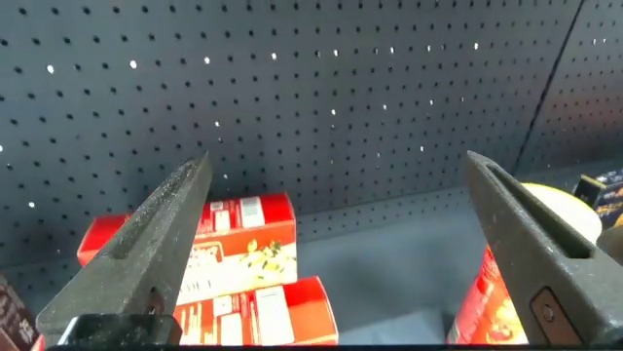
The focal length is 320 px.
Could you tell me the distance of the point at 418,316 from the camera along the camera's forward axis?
401 mm

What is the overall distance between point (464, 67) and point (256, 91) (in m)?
0.362

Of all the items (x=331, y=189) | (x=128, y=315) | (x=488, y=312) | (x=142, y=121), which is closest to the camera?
(x=128, y=315)

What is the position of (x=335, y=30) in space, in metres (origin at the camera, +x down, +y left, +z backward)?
(-0.208, -0.033, -0.439)

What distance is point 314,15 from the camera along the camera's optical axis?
41.7 cm

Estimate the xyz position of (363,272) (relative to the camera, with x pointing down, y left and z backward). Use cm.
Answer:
(13.3, -7.5, -45.9)

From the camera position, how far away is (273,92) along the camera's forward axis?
443mm

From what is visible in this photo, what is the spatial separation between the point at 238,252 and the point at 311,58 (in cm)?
28.0

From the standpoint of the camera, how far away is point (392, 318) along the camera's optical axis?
0.397 metres

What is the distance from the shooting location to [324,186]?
514 millimetres

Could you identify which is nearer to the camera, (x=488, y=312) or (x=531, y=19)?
(x=488, y=312)

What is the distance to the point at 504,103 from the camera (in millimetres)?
599

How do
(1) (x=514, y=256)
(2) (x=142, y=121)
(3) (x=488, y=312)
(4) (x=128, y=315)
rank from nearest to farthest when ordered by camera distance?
(4) (x=128, y=315) → (1) (x=514, y=256) → (3) (x=488, y=312) → (2) (x=142, y=121)

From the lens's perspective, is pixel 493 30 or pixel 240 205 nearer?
pixel 240 205

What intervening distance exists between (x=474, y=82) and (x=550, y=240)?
22.04 inches

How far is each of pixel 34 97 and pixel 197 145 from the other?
7.28 inches

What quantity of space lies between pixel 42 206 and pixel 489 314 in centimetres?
53.4

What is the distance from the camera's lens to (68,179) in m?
0.405

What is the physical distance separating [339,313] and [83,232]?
1.195ft

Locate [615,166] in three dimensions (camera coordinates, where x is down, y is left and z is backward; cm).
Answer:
(-3.5, -74.0, -76.5)

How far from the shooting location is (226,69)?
1.328 feet

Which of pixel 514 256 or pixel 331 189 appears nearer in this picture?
pixel 514 256

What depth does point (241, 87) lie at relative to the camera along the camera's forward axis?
42.3 cm
